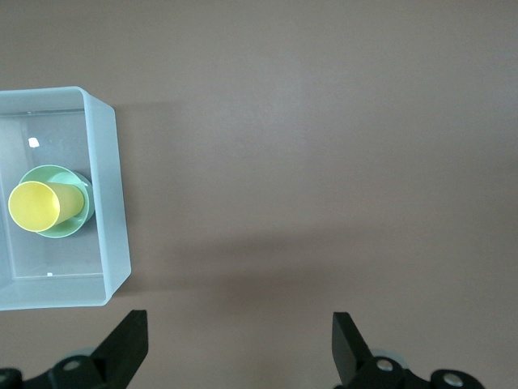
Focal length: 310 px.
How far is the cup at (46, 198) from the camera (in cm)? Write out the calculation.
Physical span: about 7.5 cm
Edges: (44, 230), (48, 182)
Span in pixels = sqrt((48 - 44)^2 + (230 - 182)^2) = 48 px
Distance = focal length * physical span / span in pixels = 310 * 7.5 / 48 = 48.4 cm
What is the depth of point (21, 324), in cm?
59.0
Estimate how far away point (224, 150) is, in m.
0.546
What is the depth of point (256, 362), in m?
0.592
